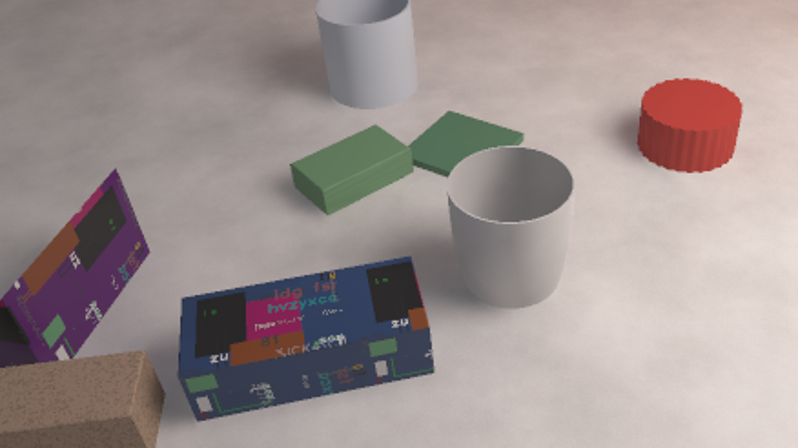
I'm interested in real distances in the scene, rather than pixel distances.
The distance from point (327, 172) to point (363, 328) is 145 millimetres.
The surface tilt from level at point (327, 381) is 90°.
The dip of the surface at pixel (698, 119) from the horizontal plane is 0°.
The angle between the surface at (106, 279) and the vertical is 0°.
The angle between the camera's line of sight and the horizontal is 39°.
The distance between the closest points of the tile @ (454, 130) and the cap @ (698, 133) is 72 millimetres.
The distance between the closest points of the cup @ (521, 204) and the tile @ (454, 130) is 52 millimetres.
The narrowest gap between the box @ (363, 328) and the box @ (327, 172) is 83 millimetres.
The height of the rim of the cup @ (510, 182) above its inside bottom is 60 millimetres.
